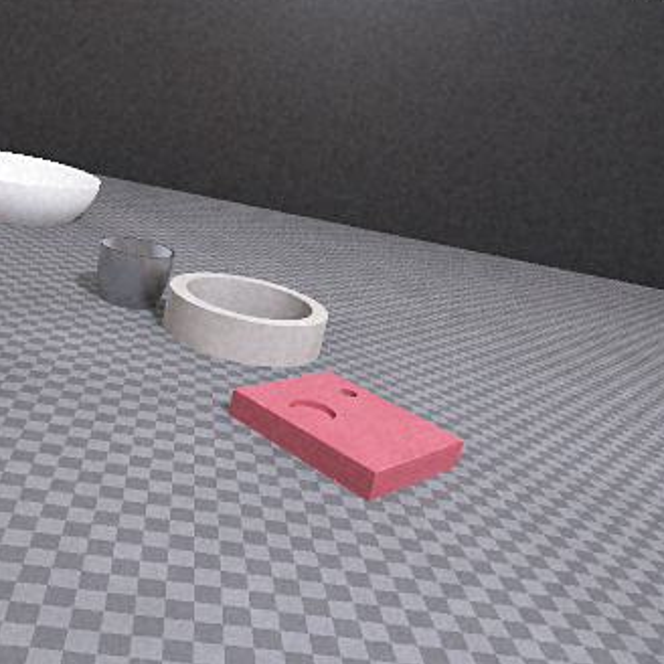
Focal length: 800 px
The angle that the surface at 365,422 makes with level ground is 0°.
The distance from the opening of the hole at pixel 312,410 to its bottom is 3 millimetres.
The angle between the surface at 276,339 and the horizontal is 90°.
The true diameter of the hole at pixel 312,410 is 21 millimetres.
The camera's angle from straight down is 74°.
